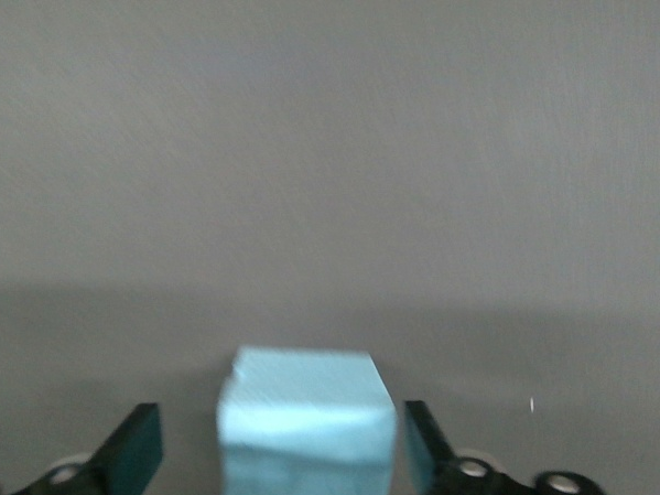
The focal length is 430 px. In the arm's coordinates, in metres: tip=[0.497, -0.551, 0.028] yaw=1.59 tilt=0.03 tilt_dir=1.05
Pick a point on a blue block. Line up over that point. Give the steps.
Blue block: at (305, 436)
Going straight down, the gripper lands at: (284, 430)
Gap right in the image ≈ 0.008 m
Gap up in the image ≈ 0.009 m
Image right, in the arm's axes = (cos(yaw), sin(yaw)) = (cos(1.59), sin(1.59)) = (-0.019, 1.000)
Image up, in the arm's axes = (-sin(yaw), cos(yaw)) = (-1.000, -0.019)
Move = gap right × image right + gap up × image up = 0.008 × (-0.019, 1.000) + 0.009 × (-1.000, -0.019) = (-0.009, 0.008) m
Target = tip + move = (0.497, -0.551) + (-0.009, 0.008) = (0.488, -0.543) m
Distance to move = √((-0.009)² + 0.008²) = 0.012 m
Lined up to begin with (within 0.02 m)? 0.012 < 0.02, so yes
